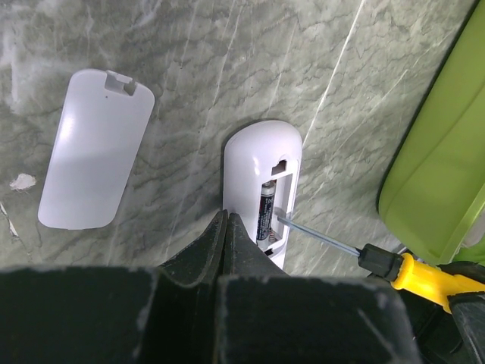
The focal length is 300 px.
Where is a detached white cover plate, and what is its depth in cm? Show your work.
Position in the image: (103, 123)
Edges: (55, 142), (133, 162)
Span in pixels = √((133 − 55)² + (162 − 142)²) = 81 px
True span ≈ 2.7 cm
Distance = focal length × true span ÷ span in pixels = 300 × 2.7 ÷ 81 = 10.0 cm
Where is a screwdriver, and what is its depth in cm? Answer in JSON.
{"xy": [406, 273], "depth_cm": 14.1}
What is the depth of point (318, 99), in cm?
17.3
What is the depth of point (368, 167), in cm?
25.2
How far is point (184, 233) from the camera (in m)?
0.155
